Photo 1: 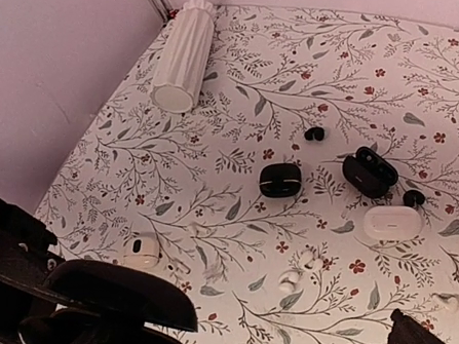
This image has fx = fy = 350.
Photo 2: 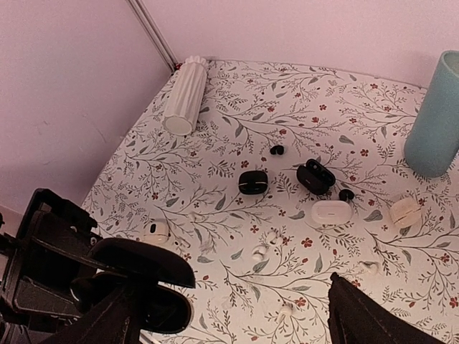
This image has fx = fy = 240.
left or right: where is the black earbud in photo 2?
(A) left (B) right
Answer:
B
